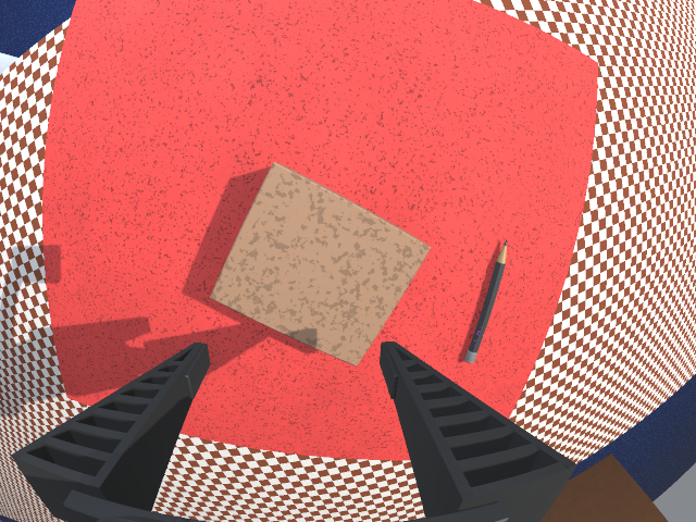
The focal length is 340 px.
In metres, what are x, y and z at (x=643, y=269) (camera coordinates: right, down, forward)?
(0.292, 0.008, 0.245)

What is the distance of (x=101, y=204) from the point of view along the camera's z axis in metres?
0.182

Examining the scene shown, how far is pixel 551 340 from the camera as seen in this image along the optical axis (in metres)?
0.249

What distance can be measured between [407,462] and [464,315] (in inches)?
5.96

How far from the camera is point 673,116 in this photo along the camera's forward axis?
20.9 cm

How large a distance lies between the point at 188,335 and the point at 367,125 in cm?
18.1

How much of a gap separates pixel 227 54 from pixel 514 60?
0.619 feet

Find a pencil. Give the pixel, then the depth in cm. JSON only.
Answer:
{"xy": [487, 306], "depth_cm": 22.1}

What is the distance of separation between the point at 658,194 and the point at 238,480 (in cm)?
48.4

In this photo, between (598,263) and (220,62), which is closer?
(220,62)

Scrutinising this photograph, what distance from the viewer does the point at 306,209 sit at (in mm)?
165

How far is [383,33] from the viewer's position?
175mm

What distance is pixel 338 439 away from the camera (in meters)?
0.247

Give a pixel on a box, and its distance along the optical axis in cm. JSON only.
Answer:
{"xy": [318, 266], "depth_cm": 17.3}

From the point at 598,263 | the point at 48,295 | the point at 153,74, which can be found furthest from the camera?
the point at 598,263

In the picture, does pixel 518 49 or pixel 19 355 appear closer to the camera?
pixel 518 49

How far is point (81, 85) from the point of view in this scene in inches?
6.22

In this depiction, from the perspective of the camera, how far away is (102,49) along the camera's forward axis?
15.4 centimetres

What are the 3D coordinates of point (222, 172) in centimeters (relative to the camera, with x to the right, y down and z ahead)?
(-7.4, -5.3, 18.7)
